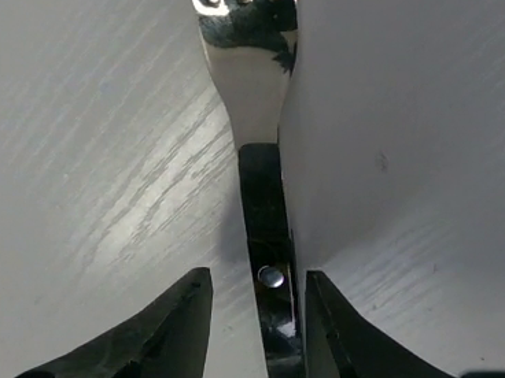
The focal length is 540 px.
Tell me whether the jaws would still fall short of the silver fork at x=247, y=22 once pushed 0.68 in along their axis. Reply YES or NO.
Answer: YES.
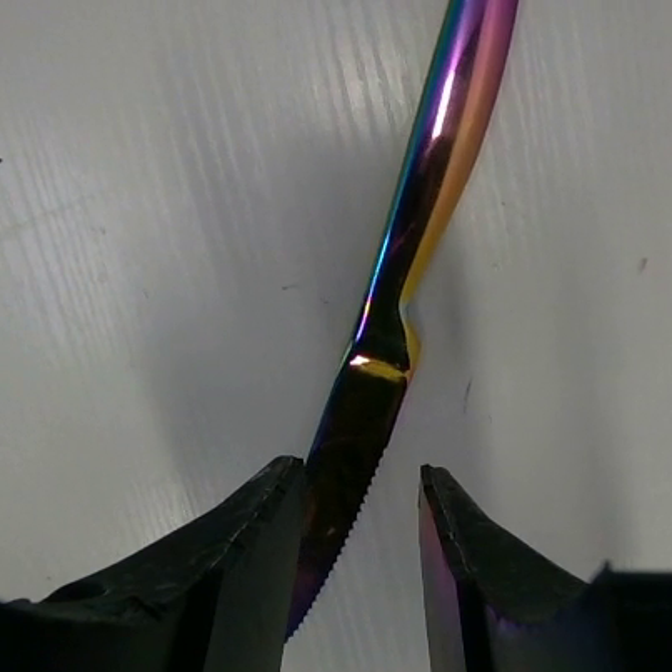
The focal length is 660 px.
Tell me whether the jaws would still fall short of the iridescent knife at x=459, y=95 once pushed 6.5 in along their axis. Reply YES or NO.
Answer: NO.
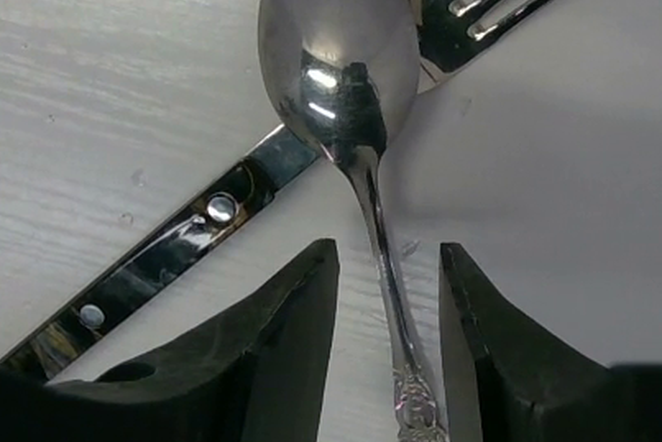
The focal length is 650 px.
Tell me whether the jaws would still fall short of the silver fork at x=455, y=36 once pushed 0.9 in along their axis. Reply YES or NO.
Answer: YES.
